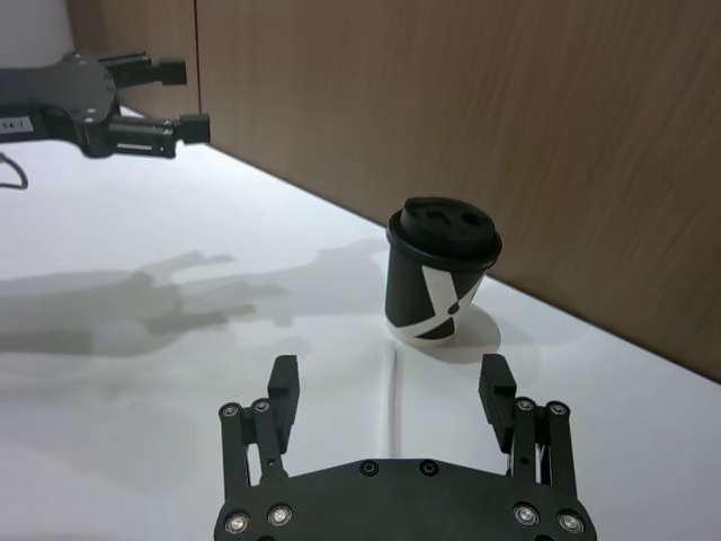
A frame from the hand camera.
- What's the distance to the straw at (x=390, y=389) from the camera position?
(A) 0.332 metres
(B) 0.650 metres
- (A)
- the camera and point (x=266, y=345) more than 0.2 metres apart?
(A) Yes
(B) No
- (A)
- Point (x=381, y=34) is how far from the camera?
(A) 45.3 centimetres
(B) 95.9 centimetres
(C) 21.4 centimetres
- (A)
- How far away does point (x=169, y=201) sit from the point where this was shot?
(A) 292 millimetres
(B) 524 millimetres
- (B)
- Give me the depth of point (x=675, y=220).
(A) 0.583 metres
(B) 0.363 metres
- (B)
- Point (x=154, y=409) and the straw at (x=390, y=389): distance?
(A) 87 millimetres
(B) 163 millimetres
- (B)
